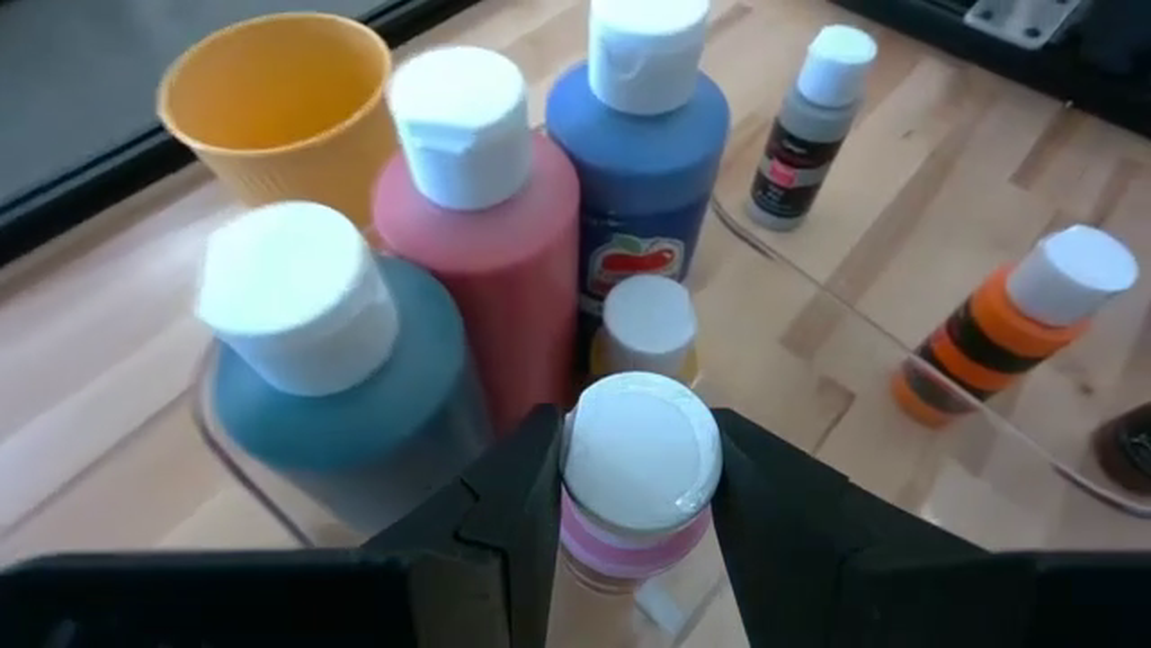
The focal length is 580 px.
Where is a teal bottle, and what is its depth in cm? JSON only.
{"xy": [317, 351], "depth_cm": 9.3}
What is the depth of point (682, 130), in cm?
14.6
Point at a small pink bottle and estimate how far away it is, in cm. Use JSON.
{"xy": [628, 477], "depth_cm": 9.0}
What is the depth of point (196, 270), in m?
0.296
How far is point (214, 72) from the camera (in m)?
0.223
